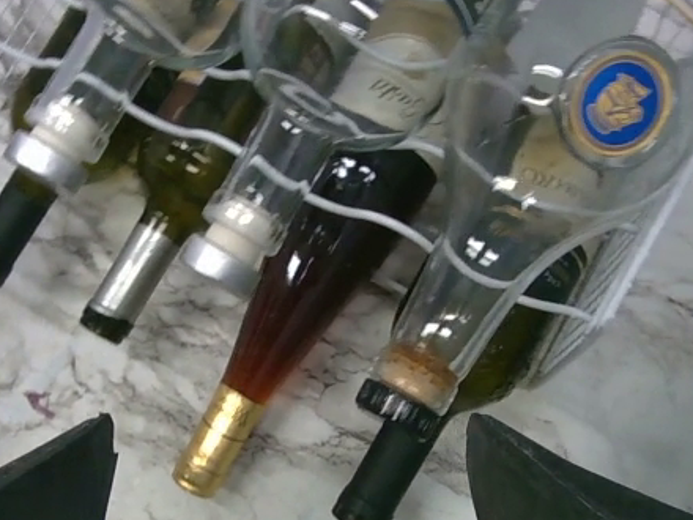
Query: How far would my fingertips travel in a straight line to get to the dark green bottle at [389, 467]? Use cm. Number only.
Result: 16.9
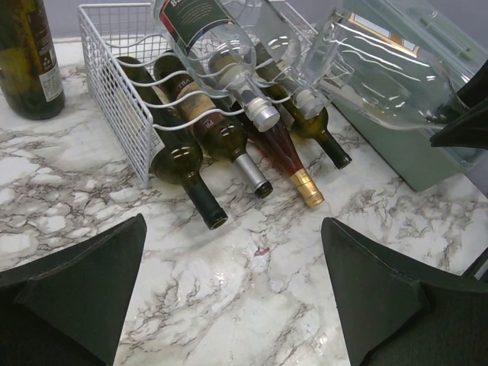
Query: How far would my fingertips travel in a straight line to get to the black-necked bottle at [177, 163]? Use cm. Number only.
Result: 26.2
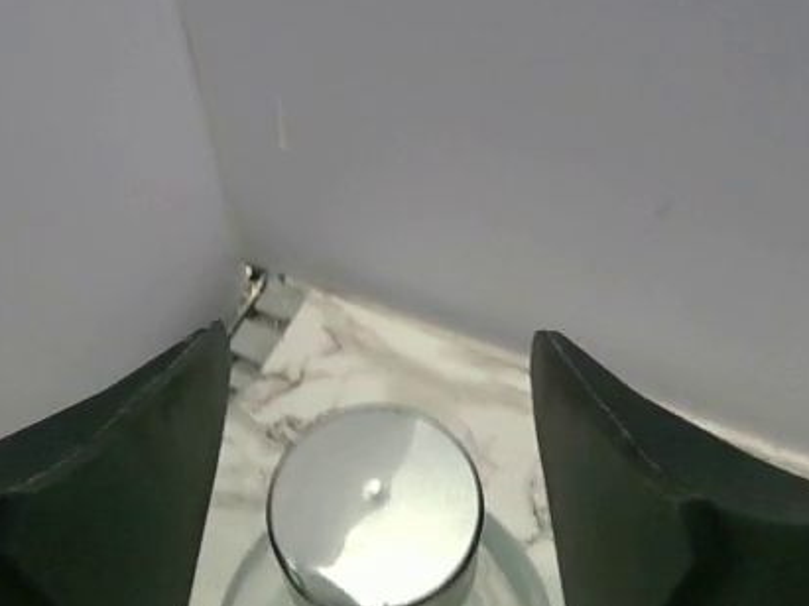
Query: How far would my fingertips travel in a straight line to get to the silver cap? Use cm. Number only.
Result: 3.9
